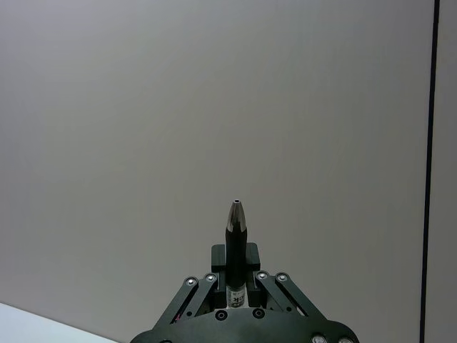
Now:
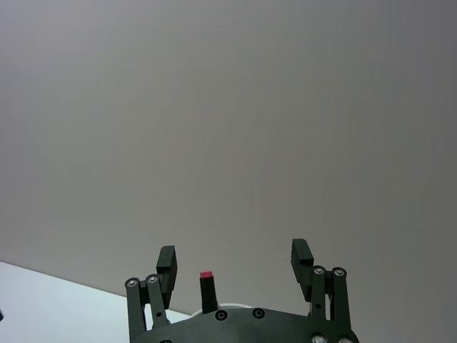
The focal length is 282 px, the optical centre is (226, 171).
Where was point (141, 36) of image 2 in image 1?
[138, 84]
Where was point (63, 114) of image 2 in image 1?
[54, 146]
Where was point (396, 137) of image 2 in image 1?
[362, 198]
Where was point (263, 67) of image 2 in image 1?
[248, 125]
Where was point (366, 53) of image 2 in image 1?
[338, 123]
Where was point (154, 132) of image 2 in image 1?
[142, 172]
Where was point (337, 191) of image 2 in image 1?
[310, 243]
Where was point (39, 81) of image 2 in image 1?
[34, 113]
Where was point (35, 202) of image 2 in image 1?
[11, 229]
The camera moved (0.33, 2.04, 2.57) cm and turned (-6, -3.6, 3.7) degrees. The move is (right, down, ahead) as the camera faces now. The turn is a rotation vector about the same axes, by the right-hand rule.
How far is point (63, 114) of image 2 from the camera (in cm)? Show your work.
Match in image 1: (54, 146)
Lens distortion: small
With the camera's turn undone = (54, 146) rotated by (6, 3.6, -3.7) degrees = (73, 128)
Shift in y = 128 - 114 = 14 px
Pixels from centre = 128 - 171 = -43 px
Depth = (focal length × move down - pixels from centre × move ahead) / shift = (282 × 2.04 - (-43) × 2.57) / 14 = (575.28 - (-110.51)) / 14 = 685.79 / 14 = 49.0 cm
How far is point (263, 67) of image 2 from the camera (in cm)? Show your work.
Match in image 1: (248, 125)
Lens distortion: small
With the camera's turn undone = (248, 125) rotated by (6, 3.6, -3.7) degrees = (263, 92)
Shift in y = 92 - 67 = 25 px
Pixels from centre = 92 - 171 = -79 px
Depth = (focal length × move down - pixels from centre × move ahead) / shift = (282 × 2.04 - (-79) × 2.57) / 25 = (575.28 - (-203.03)) / 25 = 778.31 / 25 = 31.1 cm
